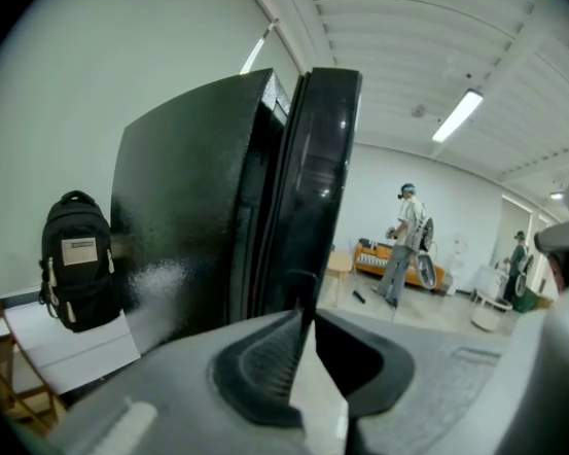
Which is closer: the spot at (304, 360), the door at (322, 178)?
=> The door at (322, 178), it seems.
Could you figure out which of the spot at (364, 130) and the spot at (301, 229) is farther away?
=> Probably the spot at (364, 130).
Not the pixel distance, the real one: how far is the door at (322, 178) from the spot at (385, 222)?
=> About 3.44 m.
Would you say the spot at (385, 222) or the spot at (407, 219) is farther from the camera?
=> The spot at (385, 222) is more distant.
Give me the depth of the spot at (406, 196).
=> Roughly 1.74 m from the viewpoint.
